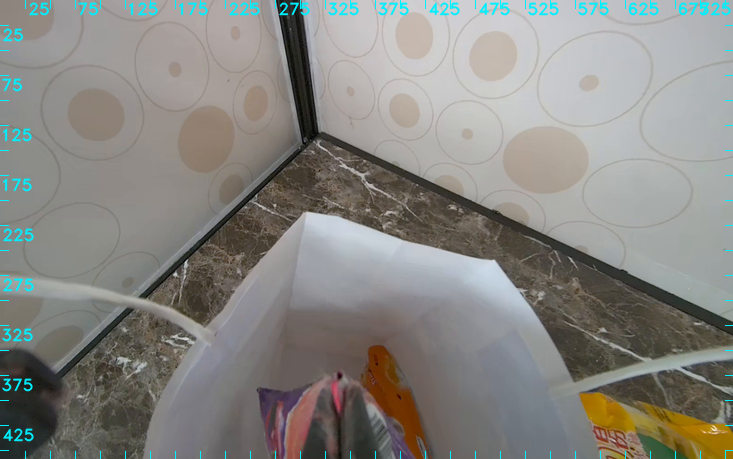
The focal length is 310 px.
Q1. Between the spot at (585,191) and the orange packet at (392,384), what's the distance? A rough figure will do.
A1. 381 millimeters.

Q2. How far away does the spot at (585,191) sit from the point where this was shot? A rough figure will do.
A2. 463 millimeters.

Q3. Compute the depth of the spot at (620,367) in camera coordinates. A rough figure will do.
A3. 403 millimeters.

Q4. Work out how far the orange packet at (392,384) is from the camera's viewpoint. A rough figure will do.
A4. 294 millimeters.

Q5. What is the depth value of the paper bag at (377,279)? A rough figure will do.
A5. 207 millimeters.

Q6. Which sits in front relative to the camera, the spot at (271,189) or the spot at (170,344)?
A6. The spot at (170,344).

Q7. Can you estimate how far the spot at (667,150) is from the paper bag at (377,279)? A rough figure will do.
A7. 396 millimeters.

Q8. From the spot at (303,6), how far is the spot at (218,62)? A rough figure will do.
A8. 171 millimeters.

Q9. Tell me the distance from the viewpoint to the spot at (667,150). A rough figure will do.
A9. 382 millimeters.

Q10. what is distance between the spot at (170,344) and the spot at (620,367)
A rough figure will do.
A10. 576 millimeters.

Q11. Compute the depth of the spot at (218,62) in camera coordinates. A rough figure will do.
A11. 446 millimeters.

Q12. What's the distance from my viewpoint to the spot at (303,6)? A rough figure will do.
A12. 502 millimeters.

